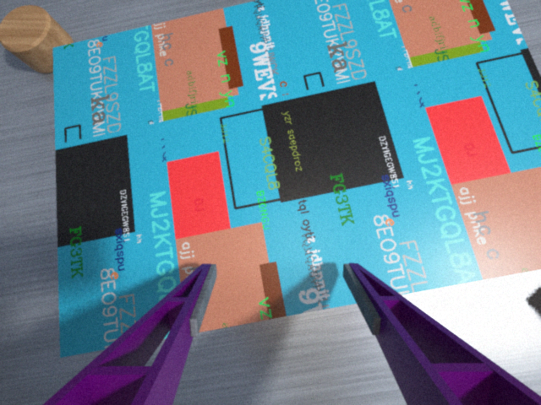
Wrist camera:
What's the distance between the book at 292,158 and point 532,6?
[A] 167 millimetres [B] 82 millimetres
[A] 167 millimetres
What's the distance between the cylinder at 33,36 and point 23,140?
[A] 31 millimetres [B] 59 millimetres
[B] 59 millimetres
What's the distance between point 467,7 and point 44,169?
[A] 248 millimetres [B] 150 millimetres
[A] 248 millimetres
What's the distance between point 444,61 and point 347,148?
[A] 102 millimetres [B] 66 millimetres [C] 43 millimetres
[B] 66 millimetres
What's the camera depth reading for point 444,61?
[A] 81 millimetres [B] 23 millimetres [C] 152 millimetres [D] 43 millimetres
[C] 152 millimetres
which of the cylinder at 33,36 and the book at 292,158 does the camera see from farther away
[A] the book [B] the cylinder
[B] the cylinder
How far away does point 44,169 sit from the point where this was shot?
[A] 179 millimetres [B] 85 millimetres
[A] 179 millimetres
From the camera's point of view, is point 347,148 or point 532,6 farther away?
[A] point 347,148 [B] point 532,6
[B] point 532,6
